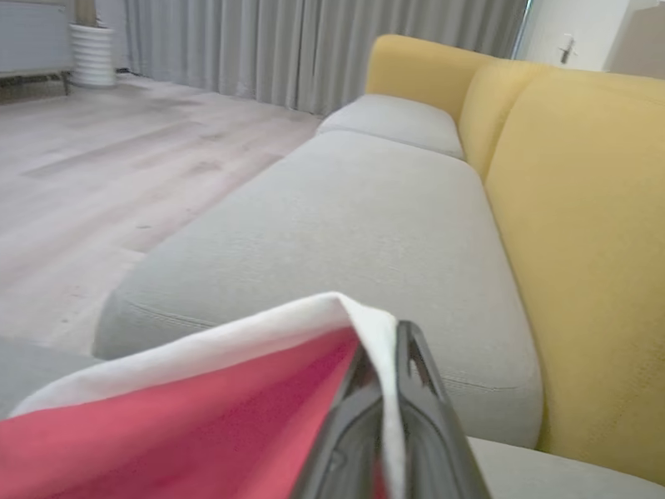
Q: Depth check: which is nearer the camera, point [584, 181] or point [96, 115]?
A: Point [584, 181] and point [96, 115] differ in depth, and the closer of them is point [584, 181].
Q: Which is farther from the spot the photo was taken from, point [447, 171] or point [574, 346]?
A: Out of point [447, 171] and point [574, 346], the one further from the camera is point [447, 171].
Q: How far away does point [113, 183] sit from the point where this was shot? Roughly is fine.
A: The range from the camera to point [113, 183] is 1.6 metres.
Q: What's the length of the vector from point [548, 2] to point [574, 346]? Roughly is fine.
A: The straight-line distance between point [548, 2] and point [574, 346] is 2.5 metres.
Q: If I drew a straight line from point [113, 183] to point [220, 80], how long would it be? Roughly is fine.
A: The distance separating point [113, 183] and point [220, 80] is roughly 2.1 metres.
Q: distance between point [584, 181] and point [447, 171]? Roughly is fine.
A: The distance separating point [584, 181] and point [447, 171] is roughly 0.6 metres.
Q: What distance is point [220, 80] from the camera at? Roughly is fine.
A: The scene depth at point [220, 80] is 3.5 metres.
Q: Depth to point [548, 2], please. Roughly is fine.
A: The range from the camera to point [548, 2] is 2.3 metres.
